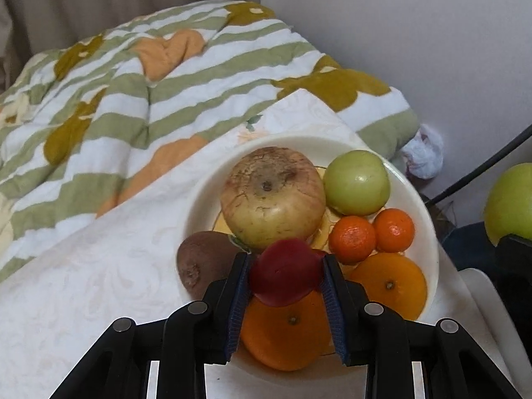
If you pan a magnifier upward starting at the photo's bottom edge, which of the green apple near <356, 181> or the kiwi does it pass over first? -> The kiwi.
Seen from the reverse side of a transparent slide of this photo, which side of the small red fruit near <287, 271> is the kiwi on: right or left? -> Right.
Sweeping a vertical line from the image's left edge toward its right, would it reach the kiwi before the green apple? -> Yes.
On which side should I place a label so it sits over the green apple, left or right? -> Right.
